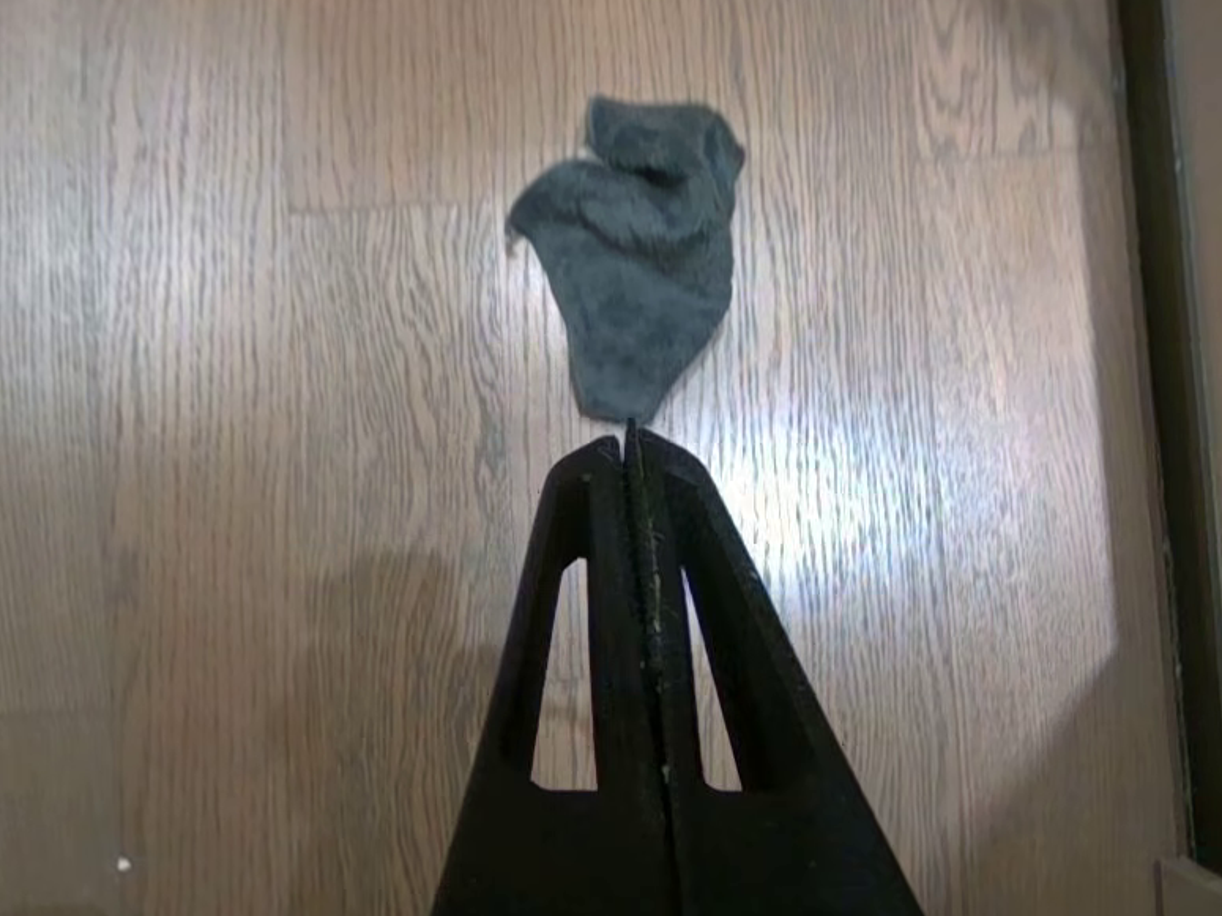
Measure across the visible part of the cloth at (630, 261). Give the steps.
Physical size ≈ 11.7 cm
Endpoints: (536, 253), (732, 270)
Size in the image = √((732 − 536)² + (270 − 253)²) = 197 px
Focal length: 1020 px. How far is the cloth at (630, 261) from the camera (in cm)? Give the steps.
Distance = focal length × physical size ÷ size in the image = 1020 × 11.7 ÷ 197 = 60.6 cm
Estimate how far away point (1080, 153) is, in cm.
59.7
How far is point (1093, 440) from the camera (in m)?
0.585
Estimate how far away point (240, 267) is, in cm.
61.9
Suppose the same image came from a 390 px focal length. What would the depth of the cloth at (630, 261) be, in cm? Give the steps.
Distance = focal length × physical size ÷ size in the image = 390 × 11.7 ÷ 197 = 23.2 cm
